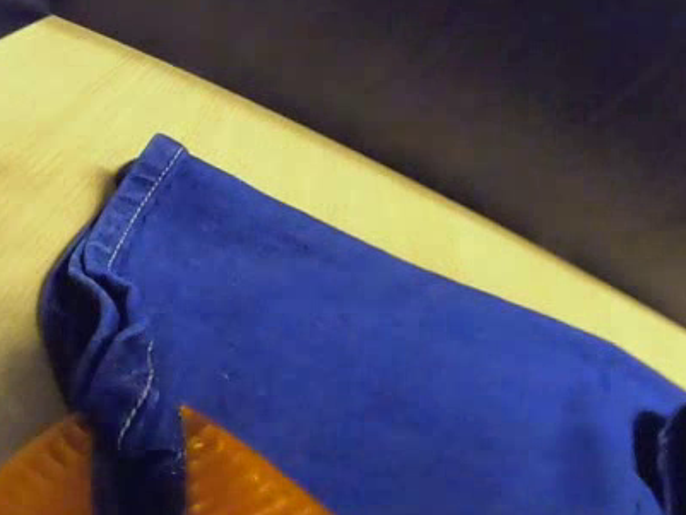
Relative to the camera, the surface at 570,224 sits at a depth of 334 millimetres.
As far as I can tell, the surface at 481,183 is 314 millimetres from the camera.
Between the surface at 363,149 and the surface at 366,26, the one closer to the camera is the surface at 366,26.
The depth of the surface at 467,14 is 226 millimetres.
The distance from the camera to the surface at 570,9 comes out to 218 millimetres.
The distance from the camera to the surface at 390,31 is 238 millimetres.
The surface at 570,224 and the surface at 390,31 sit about 183 millimetres from each other.
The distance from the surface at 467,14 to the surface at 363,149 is 106 millimetres.
